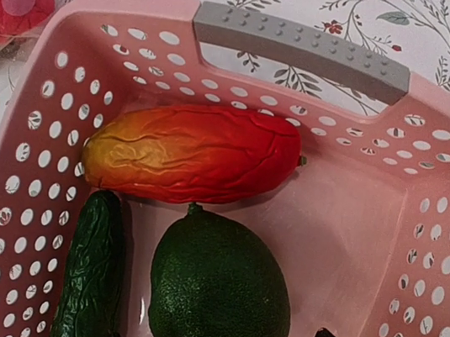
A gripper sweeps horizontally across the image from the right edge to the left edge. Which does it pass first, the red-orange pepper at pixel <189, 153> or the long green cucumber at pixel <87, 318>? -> the red-orange pepper
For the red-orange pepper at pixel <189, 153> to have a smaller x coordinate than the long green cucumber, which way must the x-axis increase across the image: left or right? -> left
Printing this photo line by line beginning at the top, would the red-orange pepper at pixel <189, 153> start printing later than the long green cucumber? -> no
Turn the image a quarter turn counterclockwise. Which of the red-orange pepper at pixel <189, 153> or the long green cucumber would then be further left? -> the red-orange pepper
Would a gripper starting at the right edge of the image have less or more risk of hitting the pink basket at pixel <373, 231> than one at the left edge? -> more
